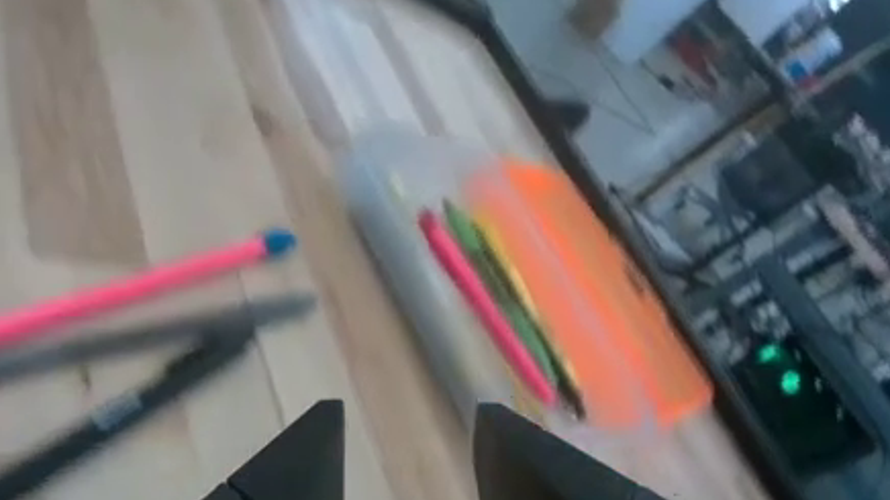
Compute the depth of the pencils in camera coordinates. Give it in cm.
24.2 centimeters

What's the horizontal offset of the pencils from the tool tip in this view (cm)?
Left: 10.0 centimeters

